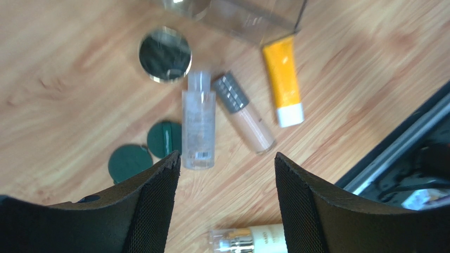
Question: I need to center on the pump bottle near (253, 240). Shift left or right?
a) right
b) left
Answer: a

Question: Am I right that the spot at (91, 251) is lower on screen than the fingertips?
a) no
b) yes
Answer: b

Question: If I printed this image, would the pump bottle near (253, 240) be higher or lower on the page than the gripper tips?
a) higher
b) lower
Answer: b

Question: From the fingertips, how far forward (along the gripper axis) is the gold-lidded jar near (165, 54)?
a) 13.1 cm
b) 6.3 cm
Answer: a

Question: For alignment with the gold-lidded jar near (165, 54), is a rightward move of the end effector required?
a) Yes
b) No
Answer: b

